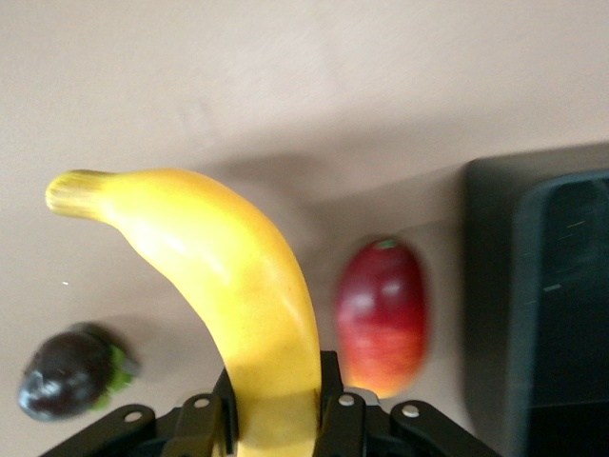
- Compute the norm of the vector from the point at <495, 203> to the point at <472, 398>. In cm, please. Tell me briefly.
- roughly 17.2 cm
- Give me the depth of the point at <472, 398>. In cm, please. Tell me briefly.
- I'd estimate 27.7 cm.
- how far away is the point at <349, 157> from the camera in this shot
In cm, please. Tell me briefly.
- About 24.8 cm.
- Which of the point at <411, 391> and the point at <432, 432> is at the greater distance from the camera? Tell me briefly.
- I'd go with the point at <411, 391>.
